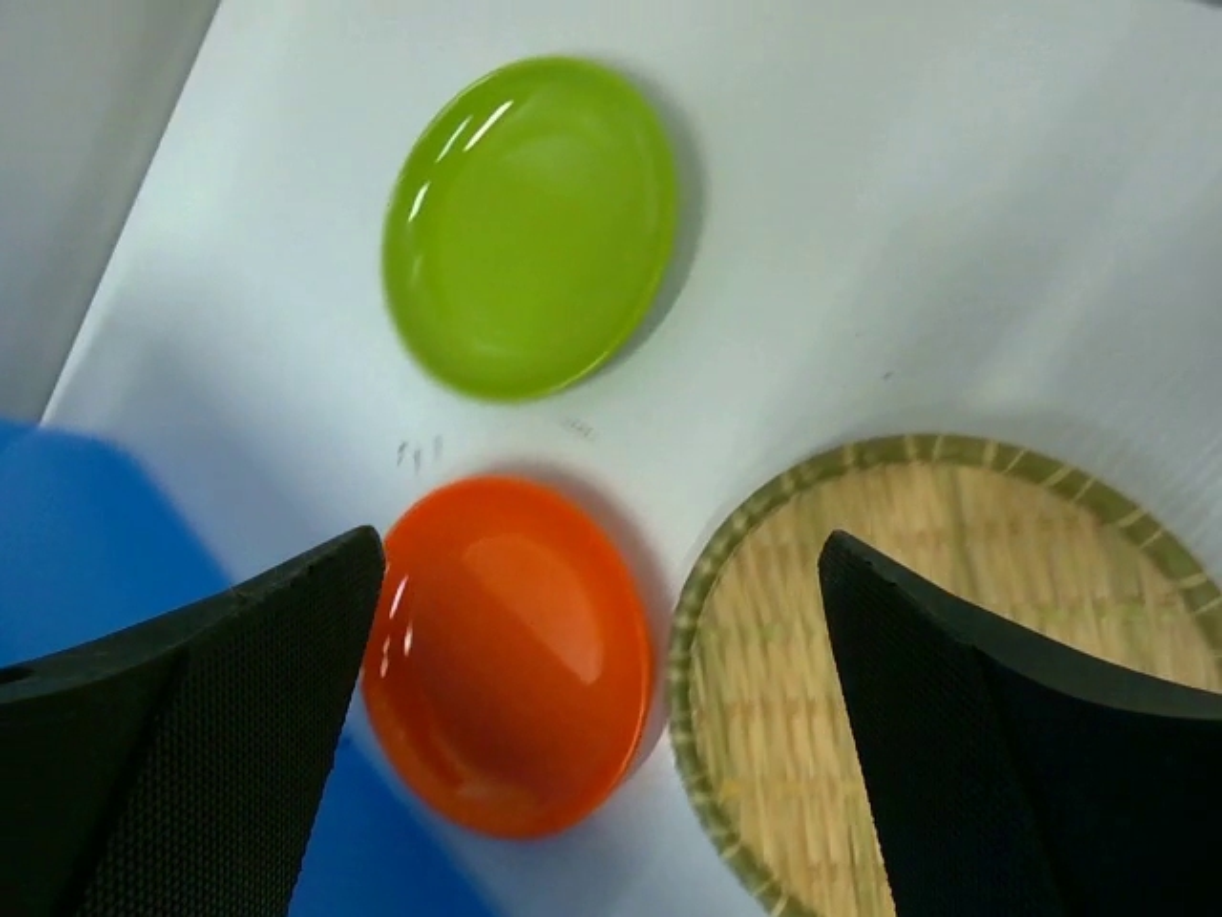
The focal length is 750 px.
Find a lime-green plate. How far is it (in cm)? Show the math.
Location: (527, 237)
Opposite edges: (474, 395), (585, 61)
Size in pixels = sqrt((585 - 474)**2 + (395 - 61)**2) = 352 px
True size ~ 14.9 cm
Depth = focal length * true size / size in pixels = 750 * 14.9 / 352 = 31.7 cm
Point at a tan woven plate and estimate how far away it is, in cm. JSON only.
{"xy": [1020, 533], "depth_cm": 23.3}
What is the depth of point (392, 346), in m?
0.373
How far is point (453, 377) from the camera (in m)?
0.336
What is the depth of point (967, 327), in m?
0.256
